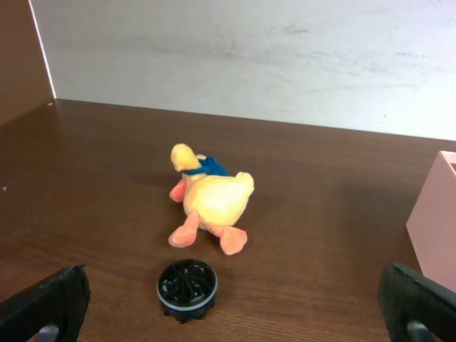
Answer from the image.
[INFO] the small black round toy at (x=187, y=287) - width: 5.0 centimetres
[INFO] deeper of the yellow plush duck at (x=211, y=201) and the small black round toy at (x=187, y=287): the yellow plush duck
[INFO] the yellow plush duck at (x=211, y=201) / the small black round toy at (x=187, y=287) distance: 9.2 centimetres
